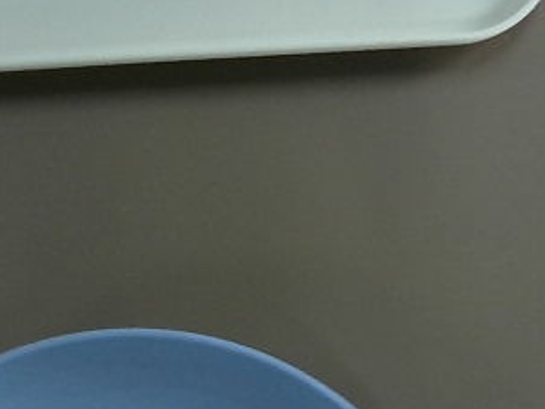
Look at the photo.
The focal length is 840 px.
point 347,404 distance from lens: 10.2 inches
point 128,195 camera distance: 12.0 inches
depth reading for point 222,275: 11.7 inches
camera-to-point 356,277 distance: 11.4 inches
